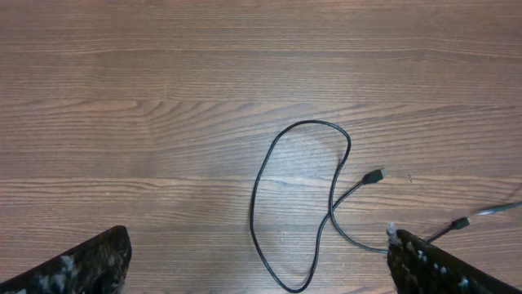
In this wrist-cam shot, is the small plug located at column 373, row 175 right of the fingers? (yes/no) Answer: yes
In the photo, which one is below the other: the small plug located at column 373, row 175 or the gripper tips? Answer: the gripper tips
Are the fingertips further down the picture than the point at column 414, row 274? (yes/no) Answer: no
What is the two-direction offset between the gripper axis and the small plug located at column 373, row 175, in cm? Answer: right by 18 centimetres, down by 15 centimetres
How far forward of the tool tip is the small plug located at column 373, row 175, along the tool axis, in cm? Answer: 28 centimetres
